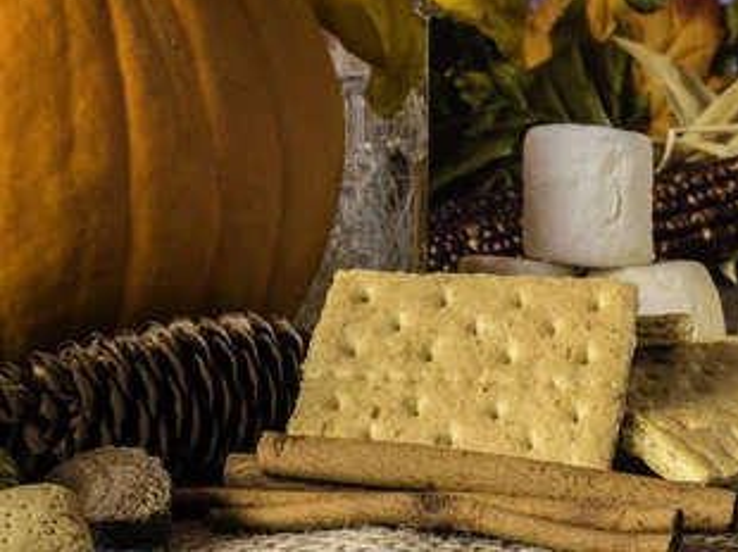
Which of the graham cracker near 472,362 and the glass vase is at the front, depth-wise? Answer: the graham cracker
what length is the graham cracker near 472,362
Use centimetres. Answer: around 6.7 centimetres
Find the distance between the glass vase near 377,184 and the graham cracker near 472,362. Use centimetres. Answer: around 10.7 centimetres
